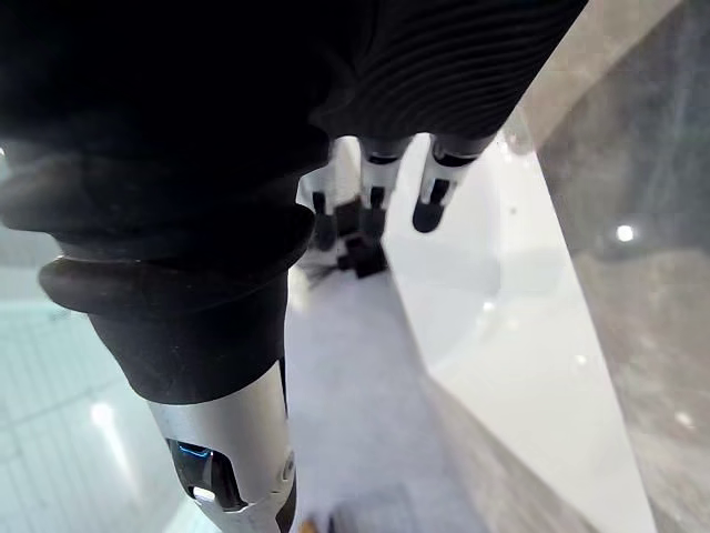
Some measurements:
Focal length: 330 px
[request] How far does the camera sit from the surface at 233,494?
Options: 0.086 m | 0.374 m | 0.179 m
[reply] 0.086 m
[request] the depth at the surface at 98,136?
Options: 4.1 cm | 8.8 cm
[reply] 4.1 cm
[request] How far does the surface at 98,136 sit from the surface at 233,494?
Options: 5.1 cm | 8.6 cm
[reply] 8.6 cm
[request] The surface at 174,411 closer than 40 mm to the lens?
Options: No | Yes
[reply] No
